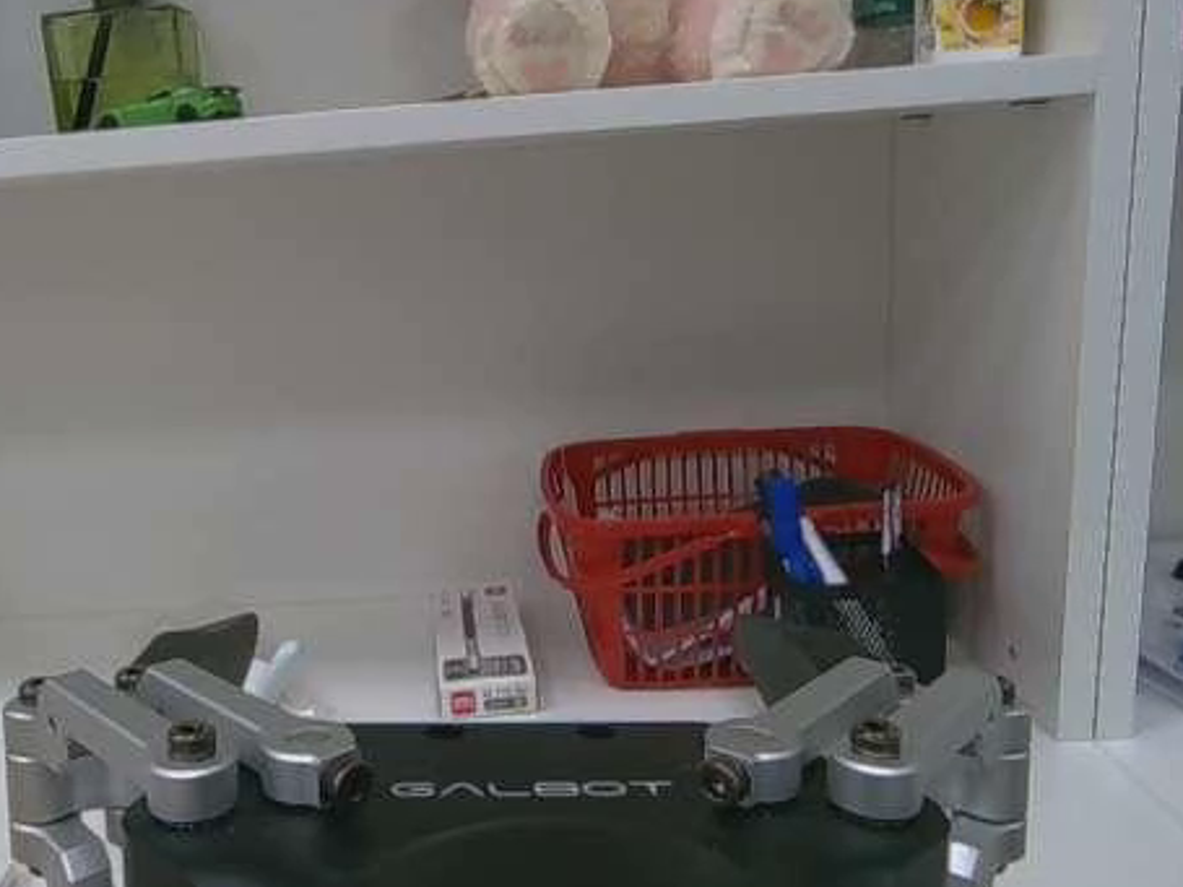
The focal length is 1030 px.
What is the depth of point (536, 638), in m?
0.697
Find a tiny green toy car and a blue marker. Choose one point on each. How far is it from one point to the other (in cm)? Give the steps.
Tiny green toy car: pixel (170, 107), depth ≈ 53.0 cm
Blue marker: pixel (786, 531), depth ≈ 53.1 cm
Difference across the image ≈ 38.8 cm
Depth difference = 53.1 − 53.0 = 0.1 cm
Straight-line distance = √(difference across the image² + depth difference²) = √(38.8² + 0.1²) = 38.8 cm
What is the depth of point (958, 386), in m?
0.624
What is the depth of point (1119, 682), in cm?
52.2
